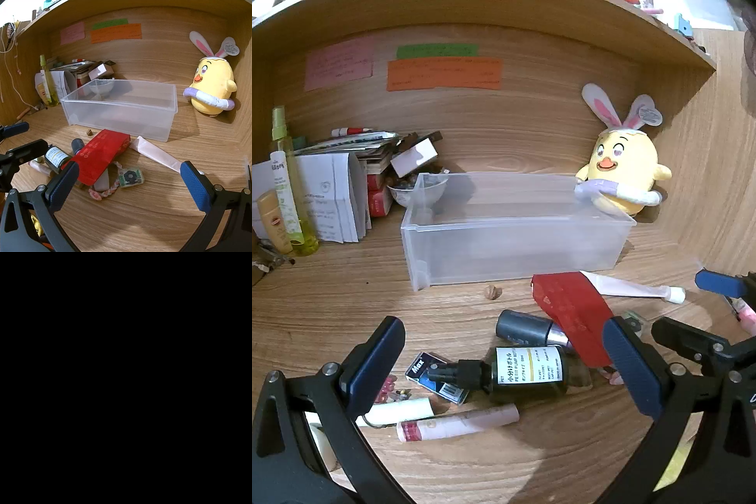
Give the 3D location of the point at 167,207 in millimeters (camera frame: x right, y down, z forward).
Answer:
(56, 111, 128)

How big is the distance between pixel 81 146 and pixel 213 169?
0.791 ft

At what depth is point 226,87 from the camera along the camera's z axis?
0.205 metres

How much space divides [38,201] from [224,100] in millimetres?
350

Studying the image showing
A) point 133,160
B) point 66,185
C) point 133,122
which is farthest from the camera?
point 133,122

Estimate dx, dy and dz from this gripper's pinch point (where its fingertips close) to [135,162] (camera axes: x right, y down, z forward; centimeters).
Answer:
(1.0, 2.3, 7.1)

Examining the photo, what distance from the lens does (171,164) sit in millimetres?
174

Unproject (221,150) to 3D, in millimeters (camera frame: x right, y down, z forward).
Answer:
(206, 51, 194)

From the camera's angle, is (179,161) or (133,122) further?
(133,122)

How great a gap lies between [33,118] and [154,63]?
500 mm

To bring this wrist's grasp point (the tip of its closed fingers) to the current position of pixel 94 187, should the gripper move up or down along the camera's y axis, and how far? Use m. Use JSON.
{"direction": "down", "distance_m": 0.049}

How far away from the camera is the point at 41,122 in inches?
13.12

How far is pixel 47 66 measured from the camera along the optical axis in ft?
1.107

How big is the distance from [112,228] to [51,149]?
154 mm

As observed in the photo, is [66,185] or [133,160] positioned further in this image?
[133,160]

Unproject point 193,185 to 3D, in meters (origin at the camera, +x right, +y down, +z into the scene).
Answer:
(0.053, 0.047, 0.075)

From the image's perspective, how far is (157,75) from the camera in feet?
1.340

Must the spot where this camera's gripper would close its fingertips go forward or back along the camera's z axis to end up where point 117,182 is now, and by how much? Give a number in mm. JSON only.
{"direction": "forward", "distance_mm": 38}

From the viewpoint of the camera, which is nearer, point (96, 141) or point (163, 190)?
point (163, 190)

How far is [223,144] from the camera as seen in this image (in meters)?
0.204

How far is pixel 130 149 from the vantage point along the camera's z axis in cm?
22.5

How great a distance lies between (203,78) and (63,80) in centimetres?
43.2

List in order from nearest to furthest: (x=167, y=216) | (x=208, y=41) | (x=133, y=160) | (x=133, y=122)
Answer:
(x=167, y=216), (x=133, y=160), (x=133, y=122), (x=208, y=41)

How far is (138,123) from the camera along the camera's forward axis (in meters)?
0.226

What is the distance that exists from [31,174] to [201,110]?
1.466 ft

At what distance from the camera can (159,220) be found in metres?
0.114

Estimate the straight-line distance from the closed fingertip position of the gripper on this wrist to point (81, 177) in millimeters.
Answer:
68
